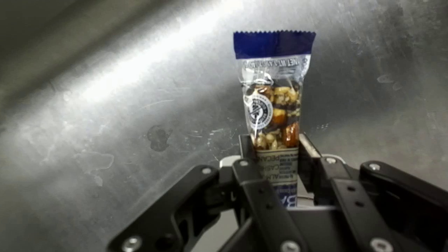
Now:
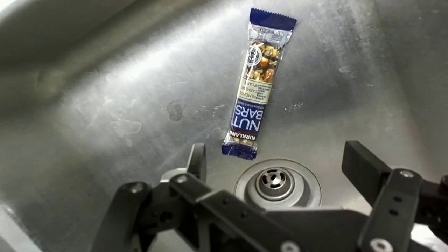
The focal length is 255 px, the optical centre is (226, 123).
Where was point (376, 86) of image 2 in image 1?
[428, 100]
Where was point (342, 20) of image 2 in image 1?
[382, 11]
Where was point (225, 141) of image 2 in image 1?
hidden
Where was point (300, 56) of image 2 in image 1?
[325, 62]
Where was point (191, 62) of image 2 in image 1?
[177, 73]
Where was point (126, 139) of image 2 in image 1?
[95, 176]
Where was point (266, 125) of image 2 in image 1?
hidden
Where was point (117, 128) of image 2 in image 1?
[82, 163]
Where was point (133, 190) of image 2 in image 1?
on the gripper
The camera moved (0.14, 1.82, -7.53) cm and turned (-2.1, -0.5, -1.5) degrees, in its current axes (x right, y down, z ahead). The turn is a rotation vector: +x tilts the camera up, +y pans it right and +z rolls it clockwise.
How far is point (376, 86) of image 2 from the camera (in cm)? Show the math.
In image 1: (428, 100)
Lens distortion: small
With the camera's turn undone = (428, 100) rotated by (2.1, 0.5, 1.5) degrees = (433, 96)
Parallax in x = 433 - 376 = 57 px
Pixels from centre = 433 - 226 = 207 px
Depth = (focal length · move right - pixels from centre · move ahead) / parallax = (255 · 0.14 - 207 · (-7.53)) / 57 = (35.7 - (-1558.71)) / 57 = 1594.41 / 57 = 28.0 cm
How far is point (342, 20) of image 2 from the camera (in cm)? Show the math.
In image 1: (382, 11)
Lens distortion: small
With the camera's turn undone = (382, 11) rotated by (2.1, 0.5, 1.5) degrees = (391, 3)
Parallax in x = 391 - 342 = 49 px
Pixels from centre = 391 - 226 = 165 px
Depth = (focal length · move right - pixels from centre · move ahead) / parallax = (255 · 0.14 - 165 · (-7.53)) / 49 = (35.7 - (-1242.45)) / 49 = 1278.15 / 49 = 26.1 cm
